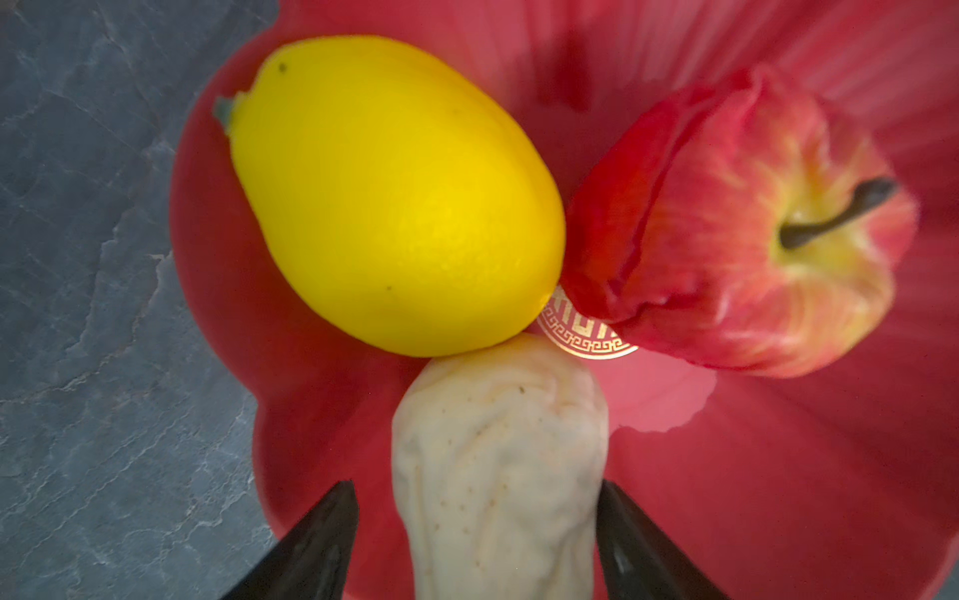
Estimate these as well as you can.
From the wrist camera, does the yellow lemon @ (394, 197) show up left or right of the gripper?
left

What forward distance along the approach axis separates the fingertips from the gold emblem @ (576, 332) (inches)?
2.2 in

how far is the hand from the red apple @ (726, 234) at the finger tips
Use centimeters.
8.5 cm

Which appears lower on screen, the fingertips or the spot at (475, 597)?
the spot at (475, 597)

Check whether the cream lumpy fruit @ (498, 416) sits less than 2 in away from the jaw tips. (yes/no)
yes

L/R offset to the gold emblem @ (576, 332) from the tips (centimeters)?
4.2 cm to the right

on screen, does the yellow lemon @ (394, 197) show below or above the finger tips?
above

